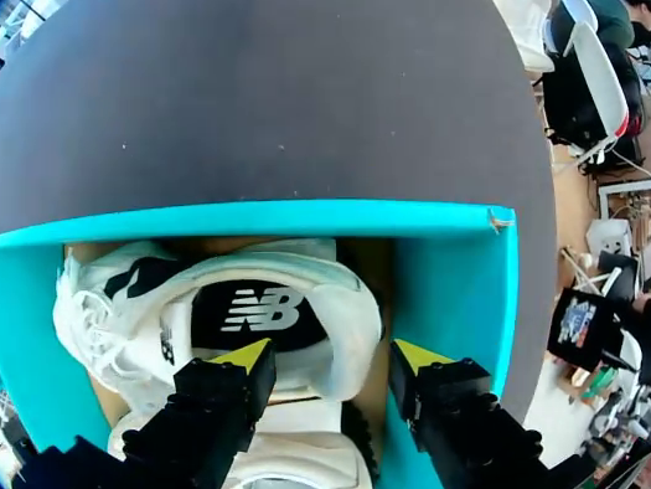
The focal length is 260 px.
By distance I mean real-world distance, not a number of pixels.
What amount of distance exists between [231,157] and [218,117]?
0.043 meters

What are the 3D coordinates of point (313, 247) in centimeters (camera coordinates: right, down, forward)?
(-0.8, 0.2, 16.0)

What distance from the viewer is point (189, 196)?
0.673 ft

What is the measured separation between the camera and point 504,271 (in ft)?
0.258

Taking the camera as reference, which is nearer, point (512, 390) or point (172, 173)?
point (172, 173)

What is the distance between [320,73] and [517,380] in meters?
0.424

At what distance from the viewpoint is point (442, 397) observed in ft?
0.224

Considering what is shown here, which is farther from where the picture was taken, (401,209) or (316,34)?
(316,34)

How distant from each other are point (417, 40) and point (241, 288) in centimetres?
30.6

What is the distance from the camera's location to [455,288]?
0.373ft

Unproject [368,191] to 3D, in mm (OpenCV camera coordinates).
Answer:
(36, -44, 216)

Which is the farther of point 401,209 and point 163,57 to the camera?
point 163,57

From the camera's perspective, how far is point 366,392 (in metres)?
0.213

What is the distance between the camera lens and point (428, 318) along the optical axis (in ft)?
0.475

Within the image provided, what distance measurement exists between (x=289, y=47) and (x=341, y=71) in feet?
0.198

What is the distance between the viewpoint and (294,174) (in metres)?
0.211

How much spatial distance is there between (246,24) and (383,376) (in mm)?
388

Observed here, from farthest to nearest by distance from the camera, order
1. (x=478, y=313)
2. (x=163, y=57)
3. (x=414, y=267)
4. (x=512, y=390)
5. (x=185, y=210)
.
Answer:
(x=512, y=390), (x=163, y=57), (x=414, y=267), (x=478, y=313), (x=185, y=210)

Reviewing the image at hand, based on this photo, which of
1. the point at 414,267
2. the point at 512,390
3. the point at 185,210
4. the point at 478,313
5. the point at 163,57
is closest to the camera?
the point at 185,210

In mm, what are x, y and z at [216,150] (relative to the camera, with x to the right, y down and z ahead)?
(-96, -82, 206)

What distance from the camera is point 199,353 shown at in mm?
158

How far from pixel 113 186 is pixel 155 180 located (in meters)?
0.059

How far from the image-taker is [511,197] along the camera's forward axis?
228 millimetres
